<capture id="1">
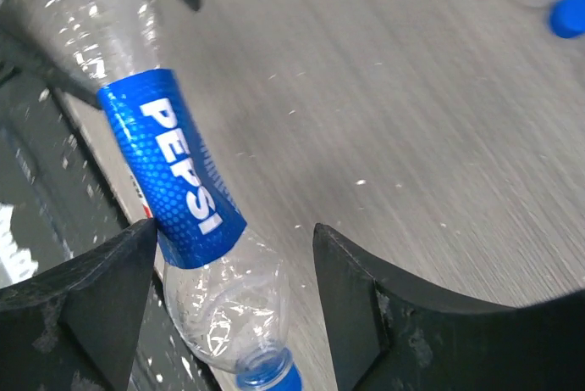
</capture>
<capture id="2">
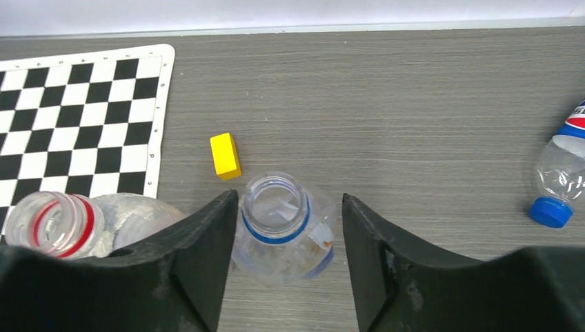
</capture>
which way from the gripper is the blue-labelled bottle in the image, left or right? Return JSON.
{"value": "right"}
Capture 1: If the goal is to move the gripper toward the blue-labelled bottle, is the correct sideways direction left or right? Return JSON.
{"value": "left"}
